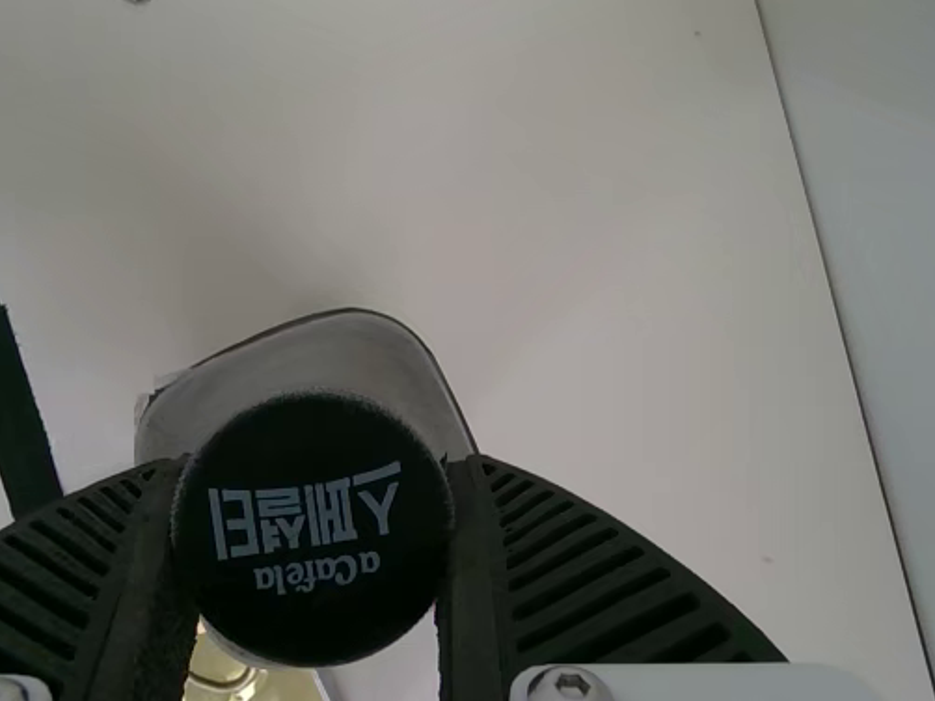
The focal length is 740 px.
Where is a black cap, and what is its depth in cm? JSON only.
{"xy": [311, 508], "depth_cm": 9.5}
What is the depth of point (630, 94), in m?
0.276
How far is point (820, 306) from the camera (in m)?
0.287
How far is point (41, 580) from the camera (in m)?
0.087
